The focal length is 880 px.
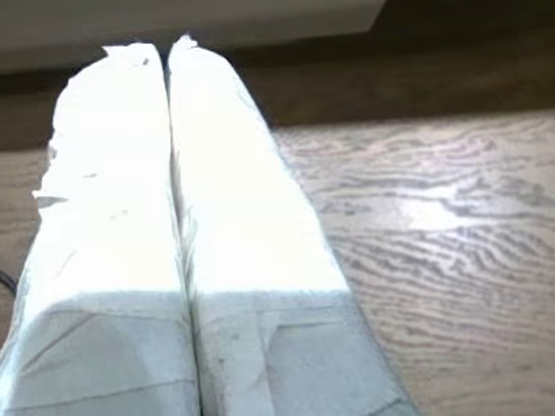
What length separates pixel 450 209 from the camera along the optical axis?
86.3 cm

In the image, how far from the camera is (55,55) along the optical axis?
74.1 centimetres

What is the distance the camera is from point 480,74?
2.892 ft

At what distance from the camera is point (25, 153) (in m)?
0.833

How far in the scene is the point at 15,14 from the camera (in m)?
0.628

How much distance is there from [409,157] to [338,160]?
6.5 centimetres

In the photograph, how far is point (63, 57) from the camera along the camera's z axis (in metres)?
0.753

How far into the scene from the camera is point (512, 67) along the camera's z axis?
0.886 meters

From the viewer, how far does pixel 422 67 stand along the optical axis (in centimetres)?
87.7

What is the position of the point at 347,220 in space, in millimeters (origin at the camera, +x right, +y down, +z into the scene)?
(59, 10, 851)

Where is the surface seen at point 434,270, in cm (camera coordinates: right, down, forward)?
(13.5, 5.5, 85.4)

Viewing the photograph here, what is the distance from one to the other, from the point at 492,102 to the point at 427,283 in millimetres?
181

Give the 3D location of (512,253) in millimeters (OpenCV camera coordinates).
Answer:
(204, 38, 864)

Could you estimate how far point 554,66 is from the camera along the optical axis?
0.889 metres
